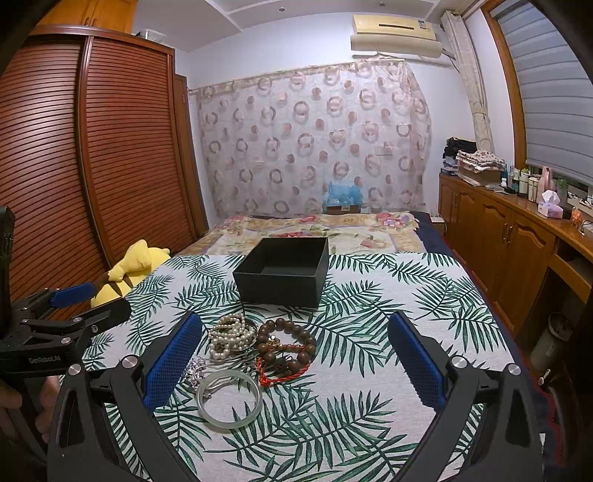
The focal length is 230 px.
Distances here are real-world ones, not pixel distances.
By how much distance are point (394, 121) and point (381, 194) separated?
731 mm

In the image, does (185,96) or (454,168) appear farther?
(185,96)

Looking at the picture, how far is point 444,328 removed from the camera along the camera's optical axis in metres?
0.24

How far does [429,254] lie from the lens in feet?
1.36

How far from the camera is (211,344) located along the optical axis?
259 millimetres

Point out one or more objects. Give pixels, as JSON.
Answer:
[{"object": "wall air conditioner", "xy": [396, 35]}, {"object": "red cord", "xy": [290, 377]}]

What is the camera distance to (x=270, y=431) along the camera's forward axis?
0.17 meters

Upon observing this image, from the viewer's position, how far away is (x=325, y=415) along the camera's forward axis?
179 millimetres

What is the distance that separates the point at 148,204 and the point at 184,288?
93.7cm

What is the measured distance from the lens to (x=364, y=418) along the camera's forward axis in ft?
0.55

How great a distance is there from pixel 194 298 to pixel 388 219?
1324mm

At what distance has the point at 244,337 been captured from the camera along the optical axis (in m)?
0.27

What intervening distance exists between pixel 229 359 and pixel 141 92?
1432mm

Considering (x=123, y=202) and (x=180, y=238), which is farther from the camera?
(x=180, y=238)

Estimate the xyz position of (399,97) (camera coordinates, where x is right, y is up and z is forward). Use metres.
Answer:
(0.975, 1.424, 1.618)

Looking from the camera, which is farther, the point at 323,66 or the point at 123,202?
the point at 323,66

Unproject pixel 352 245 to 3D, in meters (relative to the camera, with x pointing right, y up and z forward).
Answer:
(0.293, 0.024, 1.154)

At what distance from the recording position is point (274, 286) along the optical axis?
0.33m
